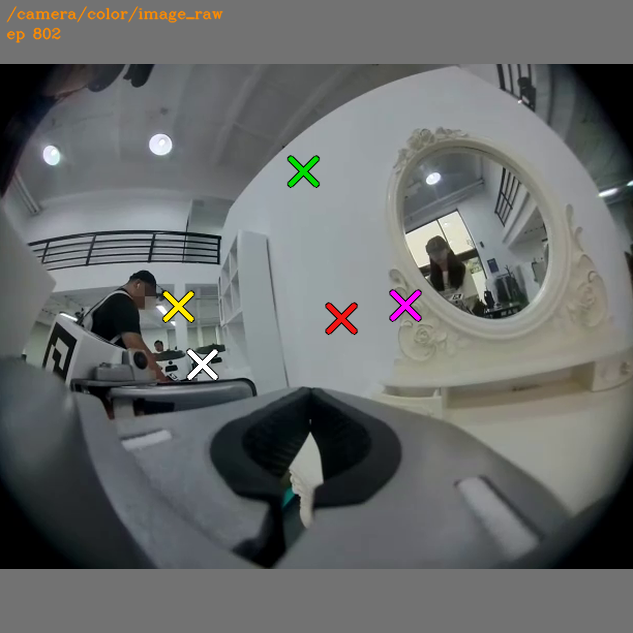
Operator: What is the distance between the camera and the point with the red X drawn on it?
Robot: about 703 millimetres
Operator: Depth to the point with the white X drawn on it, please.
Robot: about 1836 millimetres
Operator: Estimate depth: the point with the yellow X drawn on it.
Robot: about 2246 millimetres
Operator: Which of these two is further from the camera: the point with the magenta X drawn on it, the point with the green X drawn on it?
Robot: the point with the green X drawn on it
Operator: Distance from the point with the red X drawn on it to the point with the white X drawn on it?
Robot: about 2149 millimetres
